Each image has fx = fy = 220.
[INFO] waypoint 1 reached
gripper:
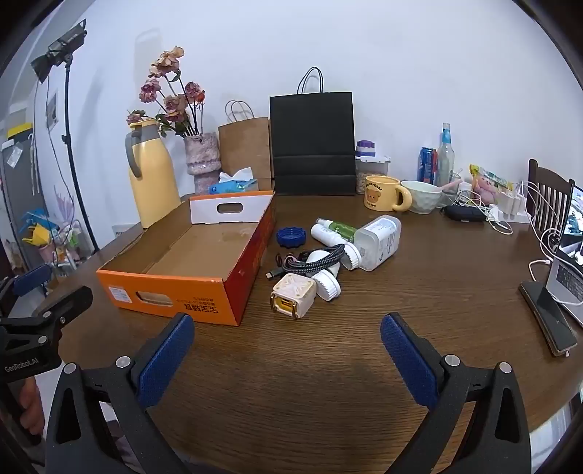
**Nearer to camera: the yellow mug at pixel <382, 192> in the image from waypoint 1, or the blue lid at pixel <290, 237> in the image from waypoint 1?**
blue lid

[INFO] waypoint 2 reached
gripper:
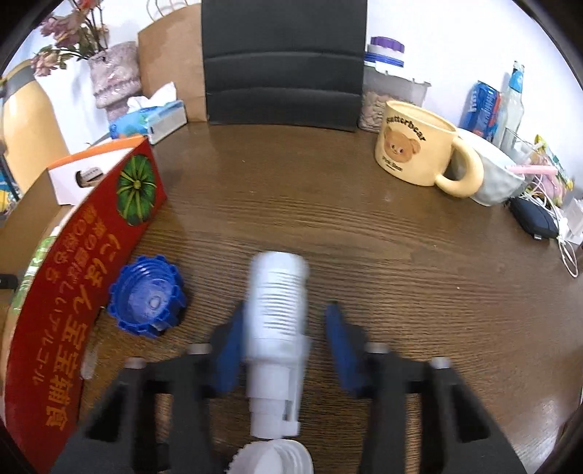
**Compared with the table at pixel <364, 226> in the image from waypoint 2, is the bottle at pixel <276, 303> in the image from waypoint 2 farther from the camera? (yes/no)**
no

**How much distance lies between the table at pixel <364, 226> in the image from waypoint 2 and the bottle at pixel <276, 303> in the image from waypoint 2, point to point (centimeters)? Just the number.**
11.1

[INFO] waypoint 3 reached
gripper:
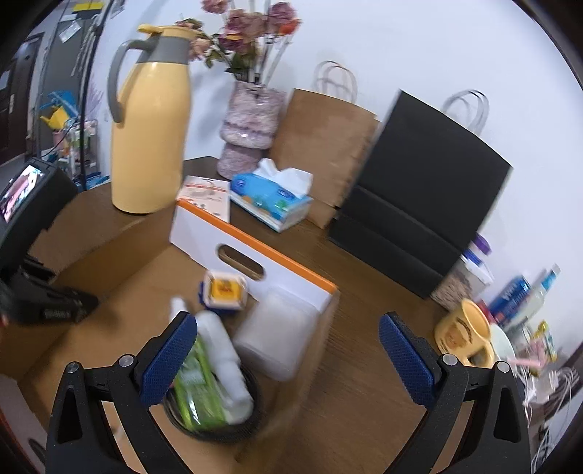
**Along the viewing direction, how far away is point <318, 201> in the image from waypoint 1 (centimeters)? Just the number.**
63.0

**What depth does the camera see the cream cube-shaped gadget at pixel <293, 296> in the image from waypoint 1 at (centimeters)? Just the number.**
24.5

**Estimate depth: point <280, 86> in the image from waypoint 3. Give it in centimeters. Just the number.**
45.1

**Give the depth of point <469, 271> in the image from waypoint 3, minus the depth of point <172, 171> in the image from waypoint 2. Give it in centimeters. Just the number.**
9.3

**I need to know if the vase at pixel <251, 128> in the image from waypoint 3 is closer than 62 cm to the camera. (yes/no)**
yes

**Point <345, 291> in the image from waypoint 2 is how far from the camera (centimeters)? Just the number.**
13.9

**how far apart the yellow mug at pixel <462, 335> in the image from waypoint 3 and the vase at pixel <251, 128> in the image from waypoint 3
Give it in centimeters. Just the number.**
56.5

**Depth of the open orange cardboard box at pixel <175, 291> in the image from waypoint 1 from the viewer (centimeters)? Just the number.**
22.7

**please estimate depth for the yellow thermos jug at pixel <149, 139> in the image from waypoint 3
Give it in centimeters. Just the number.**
25.0

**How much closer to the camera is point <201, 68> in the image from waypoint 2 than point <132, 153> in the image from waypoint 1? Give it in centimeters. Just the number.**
13.8

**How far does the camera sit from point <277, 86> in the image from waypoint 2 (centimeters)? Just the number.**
27.7

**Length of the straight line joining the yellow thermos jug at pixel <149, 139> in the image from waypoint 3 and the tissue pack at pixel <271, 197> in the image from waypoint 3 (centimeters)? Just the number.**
22.9

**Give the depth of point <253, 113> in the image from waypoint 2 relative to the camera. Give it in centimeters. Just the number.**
31.4

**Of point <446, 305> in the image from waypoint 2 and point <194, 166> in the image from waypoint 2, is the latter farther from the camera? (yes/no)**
yes

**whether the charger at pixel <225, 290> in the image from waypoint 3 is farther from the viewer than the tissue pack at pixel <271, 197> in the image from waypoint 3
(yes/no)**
no

